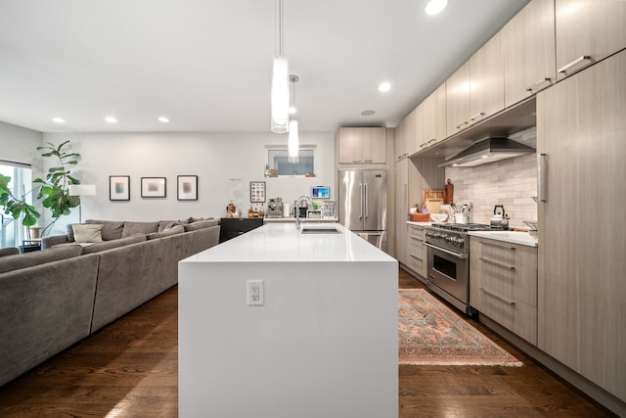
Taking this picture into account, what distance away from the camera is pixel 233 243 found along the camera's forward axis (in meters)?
1.66

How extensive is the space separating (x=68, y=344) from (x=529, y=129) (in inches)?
175

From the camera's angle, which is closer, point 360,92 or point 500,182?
point 500,182

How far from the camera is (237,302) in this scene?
115cm

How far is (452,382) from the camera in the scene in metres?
1.66

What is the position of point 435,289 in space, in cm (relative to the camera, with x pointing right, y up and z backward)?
(155, -101, -326)

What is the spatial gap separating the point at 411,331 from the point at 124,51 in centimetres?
397

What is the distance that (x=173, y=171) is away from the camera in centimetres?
572

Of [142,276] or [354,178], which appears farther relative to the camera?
[354,178]

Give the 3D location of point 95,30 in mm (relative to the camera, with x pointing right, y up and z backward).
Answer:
(-2005, 1640, -2387)

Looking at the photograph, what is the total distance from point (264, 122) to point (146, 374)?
4.35 m

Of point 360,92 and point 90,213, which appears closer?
point 360,92

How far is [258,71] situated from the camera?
3121mm

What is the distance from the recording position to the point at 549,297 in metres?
1.70

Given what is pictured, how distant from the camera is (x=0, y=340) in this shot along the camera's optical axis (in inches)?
60.0

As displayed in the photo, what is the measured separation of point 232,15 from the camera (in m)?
2.18

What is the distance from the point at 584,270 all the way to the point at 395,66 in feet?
8.59

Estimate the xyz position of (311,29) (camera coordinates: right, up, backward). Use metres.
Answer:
(-0.01, 1.64, -2.37)

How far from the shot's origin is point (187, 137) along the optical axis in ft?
18.8

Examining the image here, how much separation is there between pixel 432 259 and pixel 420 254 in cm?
39

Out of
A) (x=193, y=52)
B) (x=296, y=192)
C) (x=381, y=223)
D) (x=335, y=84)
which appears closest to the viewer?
(x=193, y=52)

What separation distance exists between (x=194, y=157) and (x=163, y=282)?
3303 millimetres

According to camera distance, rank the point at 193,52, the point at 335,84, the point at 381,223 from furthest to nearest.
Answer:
the point at 381,223, the point at 335,84, the point at 193,52
